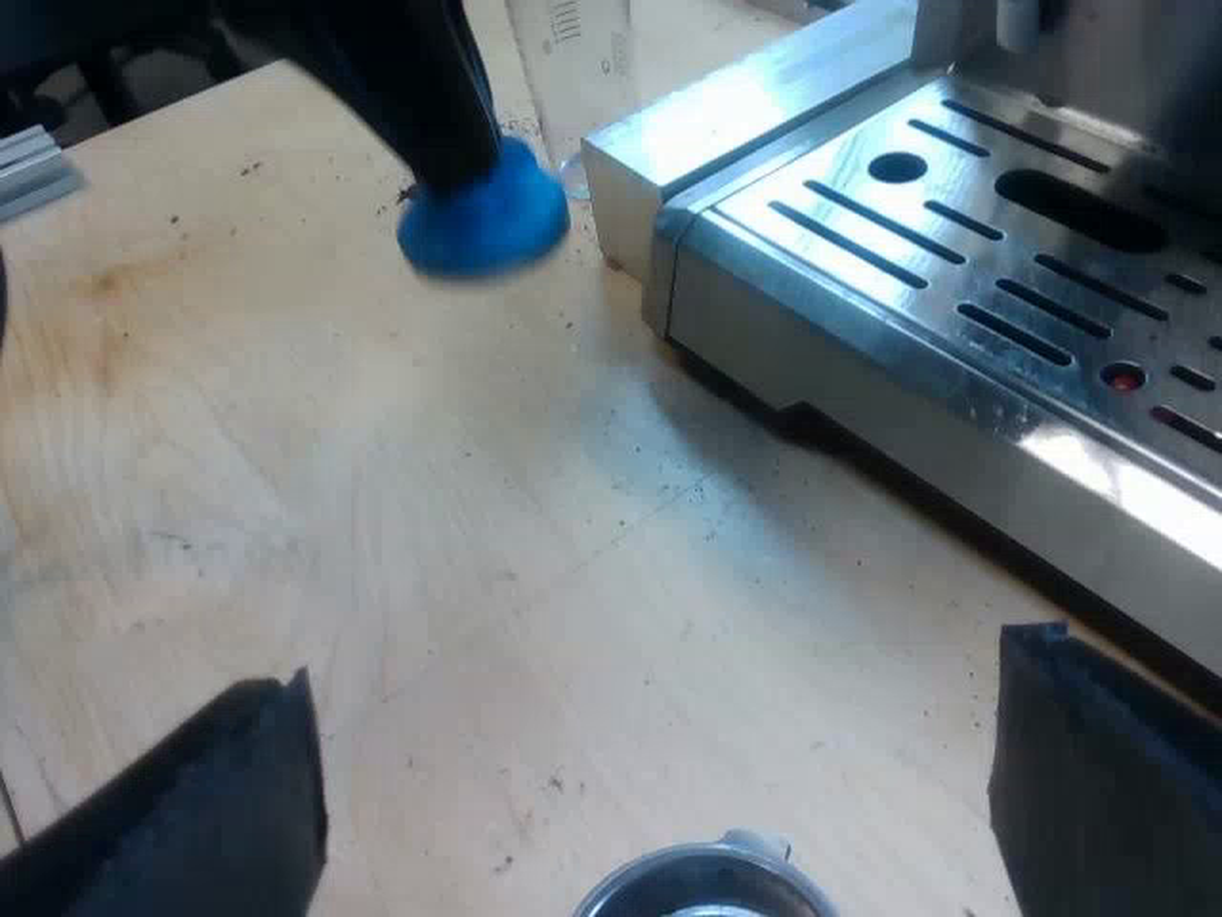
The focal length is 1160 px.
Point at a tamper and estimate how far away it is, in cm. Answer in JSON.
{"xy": [485, 214], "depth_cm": 31.5}
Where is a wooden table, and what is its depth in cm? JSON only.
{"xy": [478, 554], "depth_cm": 36.3}
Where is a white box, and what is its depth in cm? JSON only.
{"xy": [573, 58], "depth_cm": 45.0}
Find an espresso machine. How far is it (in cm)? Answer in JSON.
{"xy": [955, 287], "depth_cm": 33.2}
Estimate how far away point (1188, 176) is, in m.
0.35
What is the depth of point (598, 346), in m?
0.43
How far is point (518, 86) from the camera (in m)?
0.58
